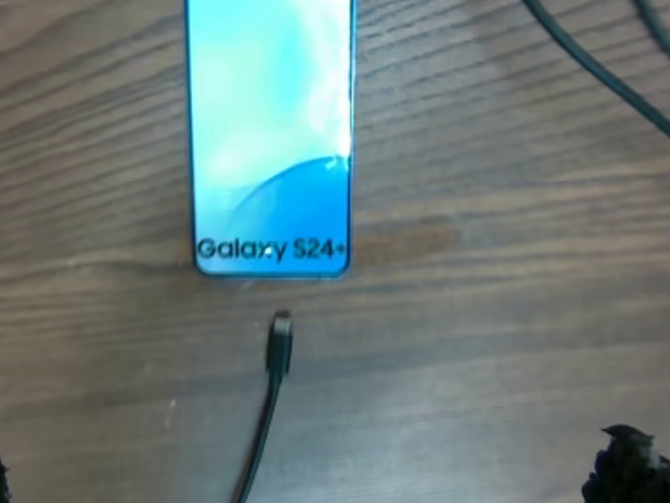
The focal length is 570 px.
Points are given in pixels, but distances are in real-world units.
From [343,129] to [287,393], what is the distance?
13.4 centimetres

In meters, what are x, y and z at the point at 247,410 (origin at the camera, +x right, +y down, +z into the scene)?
(-0.046, 0.083, 0.292)

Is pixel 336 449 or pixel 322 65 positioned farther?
pixel 336 449

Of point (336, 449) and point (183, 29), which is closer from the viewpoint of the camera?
point (183, 29)

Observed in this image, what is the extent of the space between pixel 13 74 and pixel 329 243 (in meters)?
0.169

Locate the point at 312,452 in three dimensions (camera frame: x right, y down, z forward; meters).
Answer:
(-0.012, 0.106, 0.298)

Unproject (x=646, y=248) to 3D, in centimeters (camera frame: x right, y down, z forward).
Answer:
(15.0, -0.1, 29.0)

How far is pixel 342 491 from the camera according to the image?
0.302m

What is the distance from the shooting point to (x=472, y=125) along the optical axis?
0.275 metres

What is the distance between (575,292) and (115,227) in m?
0.229

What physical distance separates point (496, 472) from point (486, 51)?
211 mm

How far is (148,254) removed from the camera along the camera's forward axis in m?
0.275

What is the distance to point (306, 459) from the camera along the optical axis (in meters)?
0.298

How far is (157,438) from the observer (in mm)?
291

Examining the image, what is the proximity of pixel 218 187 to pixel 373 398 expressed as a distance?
132 millimetres

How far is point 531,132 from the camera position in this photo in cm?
27.8

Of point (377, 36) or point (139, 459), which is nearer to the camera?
point (377, 36)

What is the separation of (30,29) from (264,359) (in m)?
0.192

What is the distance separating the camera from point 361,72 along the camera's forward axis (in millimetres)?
268

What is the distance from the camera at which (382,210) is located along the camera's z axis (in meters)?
0.279

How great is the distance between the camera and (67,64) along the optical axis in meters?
0.259
